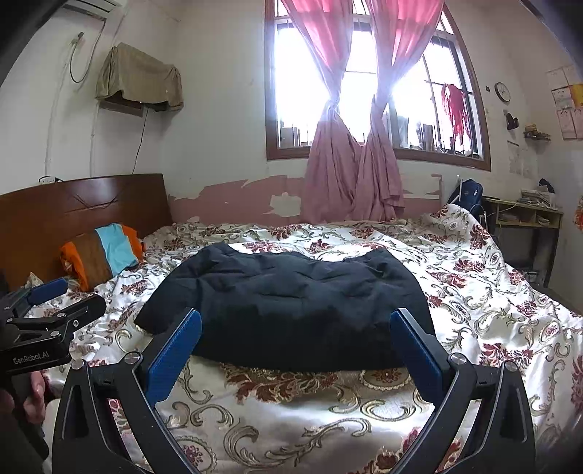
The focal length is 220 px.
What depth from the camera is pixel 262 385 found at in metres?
0.284

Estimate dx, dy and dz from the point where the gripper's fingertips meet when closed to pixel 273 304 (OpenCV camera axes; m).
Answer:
(-0.031, 0.052, 0.206)

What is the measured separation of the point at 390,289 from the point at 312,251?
70.2 centimetres

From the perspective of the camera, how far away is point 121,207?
3.564 feet

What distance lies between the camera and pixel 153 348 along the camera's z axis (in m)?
0.069

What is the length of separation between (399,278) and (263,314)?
0.796ft

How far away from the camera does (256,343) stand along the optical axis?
1.013 feet

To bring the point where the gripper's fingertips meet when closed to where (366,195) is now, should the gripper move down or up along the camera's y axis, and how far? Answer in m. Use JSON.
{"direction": "up", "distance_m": 0.368}

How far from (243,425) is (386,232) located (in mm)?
1127

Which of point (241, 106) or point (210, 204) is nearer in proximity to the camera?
point (241, 106)

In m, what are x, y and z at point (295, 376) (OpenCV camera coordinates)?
(0.003, 0.198, 0.306)

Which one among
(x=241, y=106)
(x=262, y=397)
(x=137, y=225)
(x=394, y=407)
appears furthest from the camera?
(x=241, y=106)

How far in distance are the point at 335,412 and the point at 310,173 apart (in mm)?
1426

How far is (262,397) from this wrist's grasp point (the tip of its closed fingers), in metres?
0.223

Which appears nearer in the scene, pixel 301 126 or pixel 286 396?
pixel 286 396

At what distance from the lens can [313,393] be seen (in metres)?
0.267

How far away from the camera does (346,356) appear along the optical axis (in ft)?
0.935

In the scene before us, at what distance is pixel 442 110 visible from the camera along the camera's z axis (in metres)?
1.229

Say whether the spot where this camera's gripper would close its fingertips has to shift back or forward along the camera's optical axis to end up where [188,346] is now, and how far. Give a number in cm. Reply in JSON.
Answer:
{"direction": "back", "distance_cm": 4.0}

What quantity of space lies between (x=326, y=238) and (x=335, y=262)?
698 millimetres

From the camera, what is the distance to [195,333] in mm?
99

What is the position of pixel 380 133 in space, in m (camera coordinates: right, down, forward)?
(0.576, -0.750, 1.288)

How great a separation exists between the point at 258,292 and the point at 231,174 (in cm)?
143.9

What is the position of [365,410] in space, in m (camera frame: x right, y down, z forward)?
(0.090, 0.204, 0.216)

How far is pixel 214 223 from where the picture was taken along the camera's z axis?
5.664ft

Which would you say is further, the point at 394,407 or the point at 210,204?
the point at 210,204

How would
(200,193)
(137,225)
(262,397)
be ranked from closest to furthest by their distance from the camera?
(262,397)
(137,225)
(200,193)
